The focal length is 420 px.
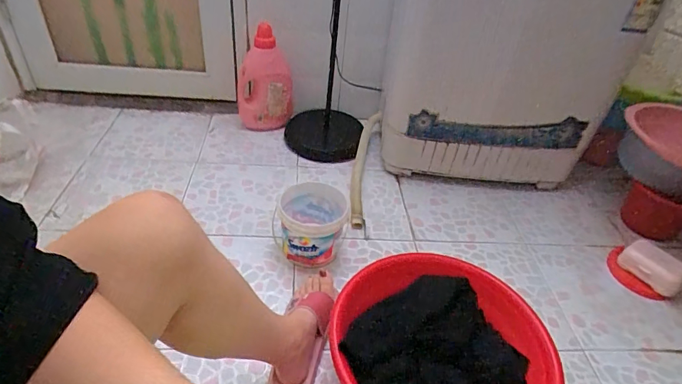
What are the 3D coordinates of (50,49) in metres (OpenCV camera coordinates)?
(-0.784, -0.385, 1.142)

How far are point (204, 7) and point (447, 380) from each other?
985mm

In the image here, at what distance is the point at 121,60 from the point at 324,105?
584mm

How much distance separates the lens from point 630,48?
3.105 feet

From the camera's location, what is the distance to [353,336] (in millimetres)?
698

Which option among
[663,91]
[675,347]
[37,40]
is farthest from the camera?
[37,40]

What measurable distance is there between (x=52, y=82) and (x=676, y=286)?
5.467 feet

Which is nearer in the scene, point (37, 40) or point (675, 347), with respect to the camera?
point (675, 347)

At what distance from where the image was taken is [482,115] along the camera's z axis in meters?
1.033

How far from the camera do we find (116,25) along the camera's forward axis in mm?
1122

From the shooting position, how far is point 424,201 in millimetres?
1141

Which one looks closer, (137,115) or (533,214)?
(533,214)

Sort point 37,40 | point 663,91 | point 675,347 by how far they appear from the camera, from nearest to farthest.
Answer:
1. point 675,347
2. point 663,91
3. point 37,40

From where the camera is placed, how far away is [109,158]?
43.48 inches

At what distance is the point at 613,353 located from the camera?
84.5cm

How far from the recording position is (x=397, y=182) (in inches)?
47.11

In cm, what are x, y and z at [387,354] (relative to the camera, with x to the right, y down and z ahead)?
(7.6, 26.4, 68.9)

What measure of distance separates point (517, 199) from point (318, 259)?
58.6 centimetres

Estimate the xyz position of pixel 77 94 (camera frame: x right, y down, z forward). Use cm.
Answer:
(-76.0, -28.1, 122.1)

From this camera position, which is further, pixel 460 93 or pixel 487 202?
pixel 487 202

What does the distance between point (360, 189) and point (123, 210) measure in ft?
2.582

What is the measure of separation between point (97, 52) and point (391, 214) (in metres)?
0.919

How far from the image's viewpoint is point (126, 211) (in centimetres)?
38.8
